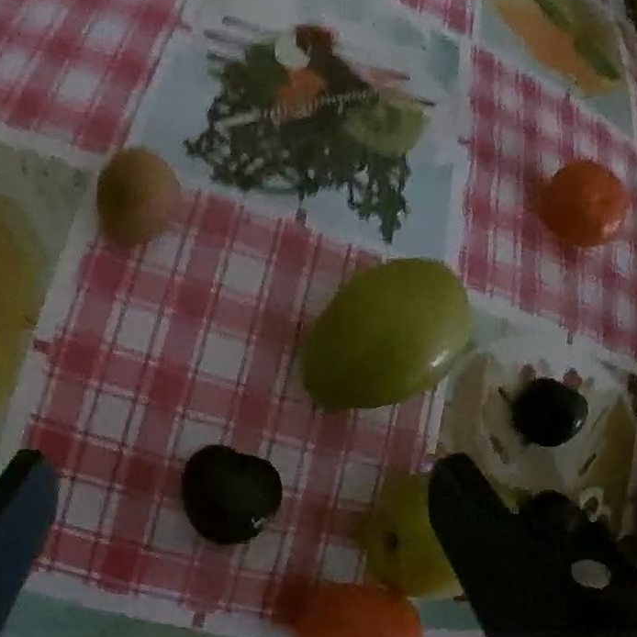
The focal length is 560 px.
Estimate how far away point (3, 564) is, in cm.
8.1
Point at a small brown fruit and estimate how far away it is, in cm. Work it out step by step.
Pixel: (139, 192)
Opposite edges: (139, 148), (139, 244)
Span in pixels = 244 - 148 = 96 px
Actual span: about 2.7 cm
Distance = focal length * actual span / span in pixels = 560 * 2.7 / 96 = 15.8 cm
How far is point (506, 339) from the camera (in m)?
0.193
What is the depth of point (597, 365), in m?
0.204
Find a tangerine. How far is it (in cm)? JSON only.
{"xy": [359, 635], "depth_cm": 12.6}
